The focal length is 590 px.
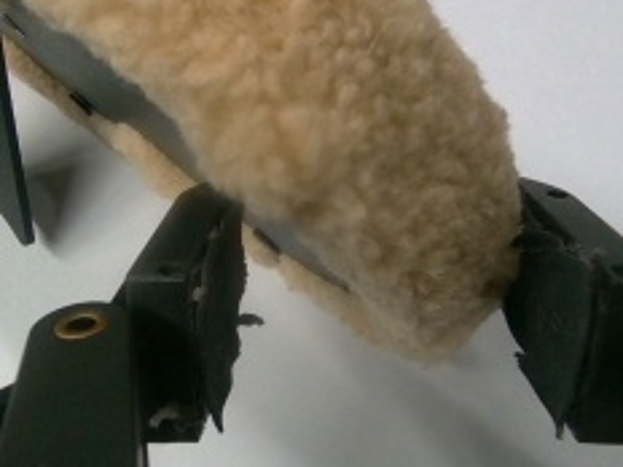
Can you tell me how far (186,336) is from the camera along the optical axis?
0.073 metres

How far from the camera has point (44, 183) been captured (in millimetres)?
203

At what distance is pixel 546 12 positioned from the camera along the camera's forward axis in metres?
0.194

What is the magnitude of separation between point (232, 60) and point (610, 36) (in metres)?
0.165

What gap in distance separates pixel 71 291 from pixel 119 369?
12.8cm

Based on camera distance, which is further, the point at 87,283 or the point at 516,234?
the point at 87,283

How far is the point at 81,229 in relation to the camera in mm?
190

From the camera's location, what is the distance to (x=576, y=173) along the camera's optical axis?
163 millimetres

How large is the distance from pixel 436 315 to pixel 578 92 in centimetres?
12.1

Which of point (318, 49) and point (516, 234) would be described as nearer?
point (318, 49)

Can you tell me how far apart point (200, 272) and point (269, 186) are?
0.050 feet

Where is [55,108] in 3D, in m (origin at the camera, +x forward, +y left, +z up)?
(0.222, 0.099, 0.048)

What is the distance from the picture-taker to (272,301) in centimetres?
16.4

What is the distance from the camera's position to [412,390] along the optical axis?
0.145 m

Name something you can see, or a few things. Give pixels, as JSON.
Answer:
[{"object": "dark strap", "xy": [79, 65]}]

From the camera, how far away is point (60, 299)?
7.02 inches

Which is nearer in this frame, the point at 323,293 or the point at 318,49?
the point at 318,49

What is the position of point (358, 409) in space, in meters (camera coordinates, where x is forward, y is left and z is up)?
(0.145, -0.011, -0.043)
